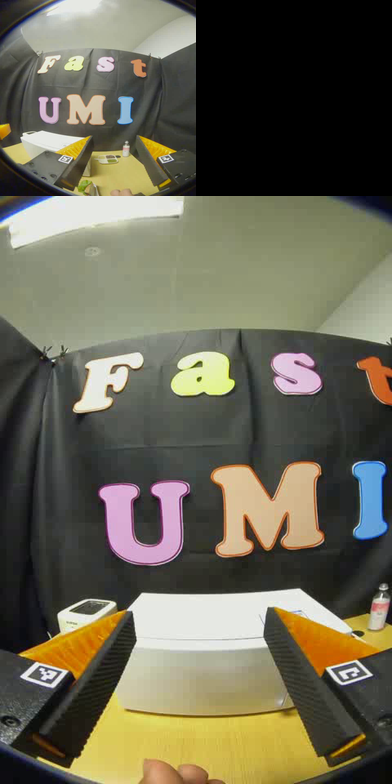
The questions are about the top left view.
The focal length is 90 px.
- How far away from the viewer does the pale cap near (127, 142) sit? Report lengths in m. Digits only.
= 0.66
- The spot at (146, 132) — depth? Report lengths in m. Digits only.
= 0.83
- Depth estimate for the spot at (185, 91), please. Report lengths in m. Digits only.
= 0.49
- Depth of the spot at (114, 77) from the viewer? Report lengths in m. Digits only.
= 0.91
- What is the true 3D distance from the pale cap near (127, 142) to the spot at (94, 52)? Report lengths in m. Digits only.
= 1.18
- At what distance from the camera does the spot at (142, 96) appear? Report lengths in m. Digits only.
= 0.88
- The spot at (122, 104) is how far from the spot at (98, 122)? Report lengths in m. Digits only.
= 0.31
